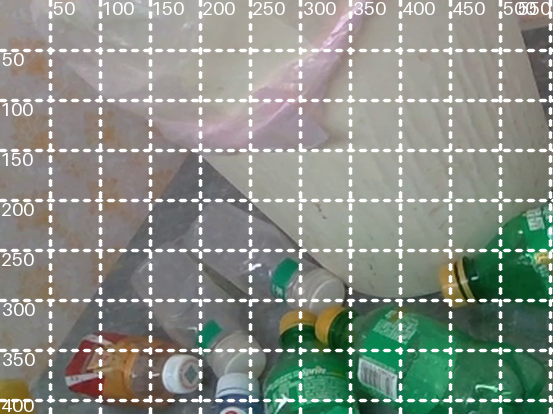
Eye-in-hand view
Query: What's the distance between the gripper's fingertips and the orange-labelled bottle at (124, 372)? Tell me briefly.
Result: Around 420 millimetres, I'd say.
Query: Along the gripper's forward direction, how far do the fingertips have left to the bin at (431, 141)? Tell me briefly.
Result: Estimated 236 millimetres.
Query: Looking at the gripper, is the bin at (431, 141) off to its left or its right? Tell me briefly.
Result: For the bin at (431, 141), it's right.
